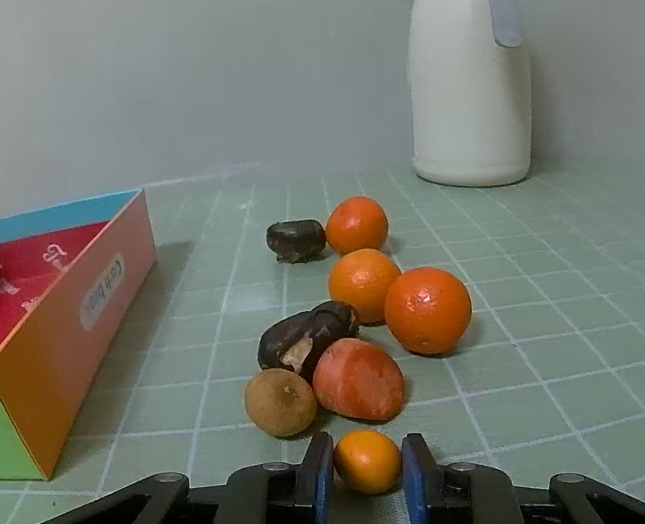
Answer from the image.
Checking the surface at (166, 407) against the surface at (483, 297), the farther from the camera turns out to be the surface at (483, 297).
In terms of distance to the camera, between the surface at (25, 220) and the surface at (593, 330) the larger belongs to the surface at (25, 220).
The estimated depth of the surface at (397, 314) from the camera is 0.211 m.
